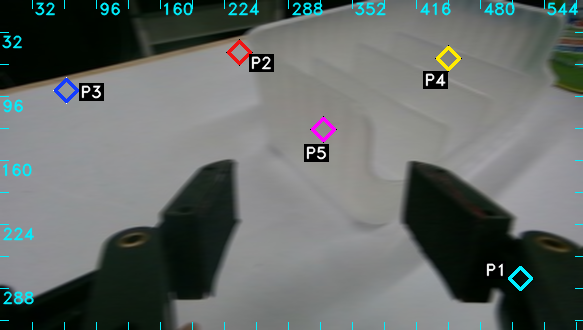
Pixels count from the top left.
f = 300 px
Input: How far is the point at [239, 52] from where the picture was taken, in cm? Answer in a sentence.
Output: That's 40 cm.
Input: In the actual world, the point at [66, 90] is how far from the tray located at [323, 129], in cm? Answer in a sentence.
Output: It's about 31 cm.
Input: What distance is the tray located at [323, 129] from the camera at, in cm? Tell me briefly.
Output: Somewhere near 17 cm.
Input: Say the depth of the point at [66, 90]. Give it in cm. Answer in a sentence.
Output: The depth is 32 cm.
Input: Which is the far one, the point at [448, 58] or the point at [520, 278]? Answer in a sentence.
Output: The point at [448, 58], it's more distant.
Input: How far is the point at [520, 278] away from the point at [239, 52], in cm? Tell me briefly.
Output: Looks like 40 cm.
